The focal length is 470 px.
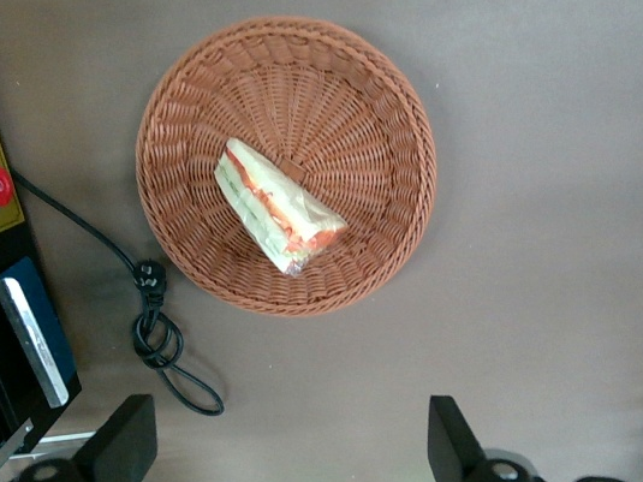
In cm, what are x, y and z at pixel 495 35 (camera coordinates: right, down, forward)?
(17.3, -20.4, 46.2)

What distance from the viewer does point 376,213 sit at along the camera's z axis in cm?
51.0

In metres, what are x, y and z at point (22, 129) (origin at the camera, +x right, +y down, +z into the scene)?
(-0.319, -0.119, 0.504)

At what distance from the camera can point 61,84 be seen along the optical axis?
489mm

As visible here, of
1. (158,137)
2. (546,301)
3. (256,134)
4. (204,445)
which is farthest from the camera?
(204,445)

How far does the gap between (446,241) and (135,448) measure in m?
0.448

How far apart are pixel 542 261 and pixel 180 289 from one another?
16.82 inches

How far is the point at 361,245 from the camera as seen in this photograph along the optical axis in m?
0.516

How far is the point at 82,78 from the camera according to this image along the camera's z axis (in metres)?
0.487

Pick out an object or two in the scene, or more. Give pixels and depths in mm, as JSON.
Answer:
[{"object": "sandwich", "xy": [279, 206], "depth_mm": 428}, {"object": "basket", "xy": [183, 115], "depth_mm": 472}]

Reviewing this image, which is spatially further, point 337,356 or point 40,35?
point 337,356

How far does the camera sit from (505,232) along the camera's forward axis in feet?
1.724

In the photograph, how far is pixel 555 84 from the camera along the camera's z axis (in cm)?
47.4

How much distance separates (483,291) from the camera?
0.549 meters

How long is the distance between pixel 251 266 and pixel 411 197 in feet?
0.629

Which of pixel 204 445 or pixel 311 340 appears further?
pixel 204 445

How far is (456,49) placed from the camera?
46.7 centimetres

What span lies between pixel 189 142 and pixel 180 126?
2.2cm
